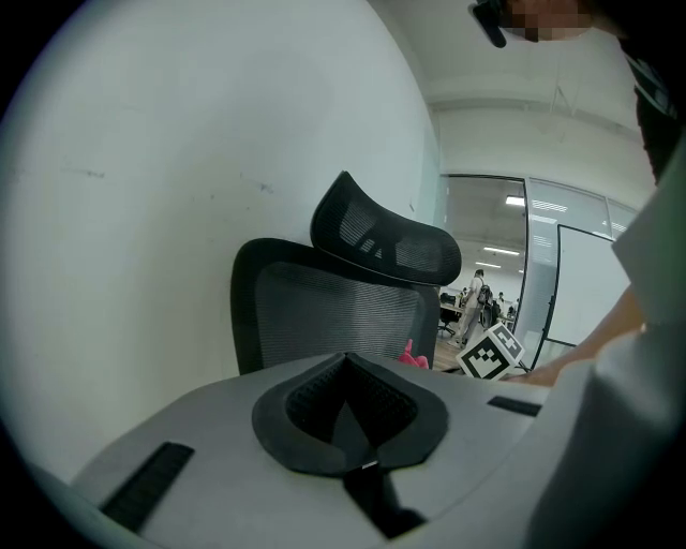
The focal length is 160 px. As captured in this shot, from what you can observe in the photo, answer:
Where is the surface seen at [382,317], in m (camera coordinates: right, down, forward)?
(0.094, 0.108, 0.384)

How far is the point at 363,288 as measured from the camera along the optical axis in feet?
1.25

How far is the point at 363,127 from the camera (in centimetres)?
42.2

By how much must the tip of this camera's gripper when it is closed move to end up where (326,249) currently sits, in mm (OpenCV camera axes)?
(-32, -87, 108)

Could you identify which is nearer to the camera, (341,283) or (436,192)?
(341,283)

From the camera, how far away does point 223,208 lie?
212 mm

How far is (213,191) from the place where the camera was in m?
0.19

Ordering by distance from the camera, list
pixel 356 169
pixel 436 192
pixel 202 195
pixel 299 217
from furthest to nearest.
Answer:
pixel 436 192
pixel 356 169
pixel 299 217
pixel 202 195

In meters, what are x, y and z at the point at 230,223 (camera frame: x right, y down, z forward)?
(-0.184, -0.082, 0.226)

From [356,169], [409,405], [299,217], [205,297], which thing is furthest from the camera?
[356,169]

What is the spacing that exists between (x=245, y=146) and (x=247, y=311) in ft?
0.91

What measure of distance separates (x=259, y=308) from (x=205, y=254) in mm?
122

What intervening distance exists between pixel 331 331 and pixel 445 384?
0.27m

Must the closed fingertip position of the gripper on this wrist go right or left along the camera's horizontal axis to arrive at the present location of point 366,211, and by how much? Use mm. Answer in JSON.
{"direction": "right", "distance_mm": 30}

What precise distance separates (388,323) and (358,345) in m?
0.10

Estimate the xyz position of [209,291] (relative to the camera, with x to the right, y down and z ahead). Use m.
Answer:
(-0.216, 0.028, 0.216)

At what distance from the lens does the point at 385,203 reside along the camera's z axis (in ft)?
1.99

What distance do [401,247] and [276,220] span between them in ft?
0.86

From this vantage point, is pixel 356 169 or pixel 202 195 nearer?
pixel 202 195

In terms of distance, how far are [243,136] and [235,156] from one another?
0.04 metres

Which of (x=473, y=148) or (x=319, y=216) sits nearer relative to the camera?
(x=319, y=216)

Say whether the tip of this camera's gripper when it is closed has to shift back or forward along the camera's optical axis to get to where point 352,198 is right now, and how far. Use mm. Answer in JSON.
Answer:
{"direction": "forward", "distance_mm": 118}

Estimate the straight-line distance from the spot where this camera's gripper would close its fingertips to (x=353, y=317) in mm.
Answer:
241

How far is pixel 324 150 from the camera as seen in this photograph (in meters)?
0.33

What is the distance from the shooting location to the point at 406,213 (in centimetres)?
80.4

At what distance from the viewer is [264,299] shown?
249 millimetres

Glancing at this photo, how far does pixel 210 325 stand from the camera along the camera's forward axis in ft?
0.72
